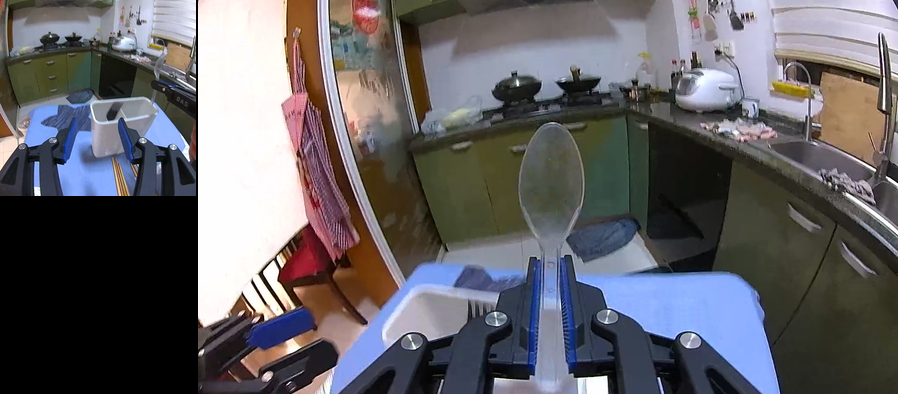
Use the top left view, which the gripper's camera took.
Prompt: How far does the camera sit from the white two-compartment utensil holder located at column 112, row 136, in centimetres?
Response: about 20.8 cm

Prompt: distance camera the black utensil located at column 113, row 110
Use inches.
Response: about 9.7 in

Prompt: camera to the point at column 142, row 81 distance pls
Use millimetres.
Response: about 893 mm

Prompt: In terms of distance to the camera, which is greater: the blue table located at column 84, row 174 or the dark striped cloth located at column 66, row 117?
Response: the dark striped cloth

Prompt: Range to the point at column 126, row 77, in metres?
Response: about 1.052 m

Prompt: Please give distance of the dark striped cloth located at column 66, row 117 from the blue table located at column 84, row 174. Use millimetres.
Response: about 227 mm

